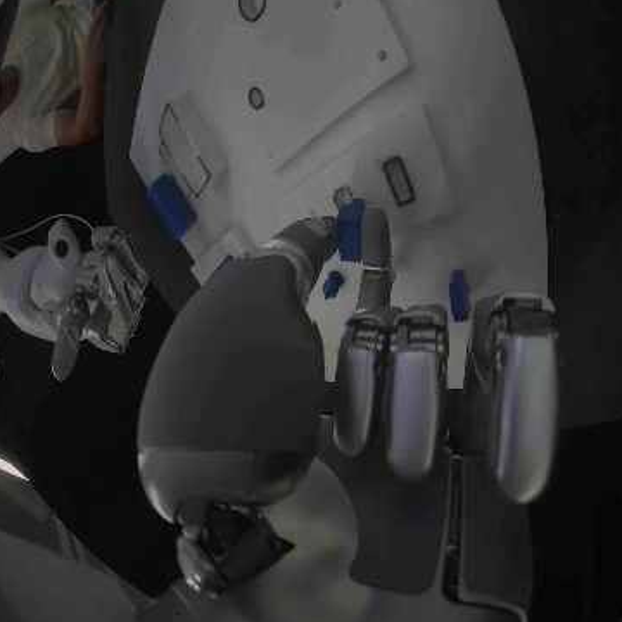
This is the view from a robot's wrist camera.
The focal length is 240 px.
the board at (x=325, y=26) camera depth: 82 millimeters
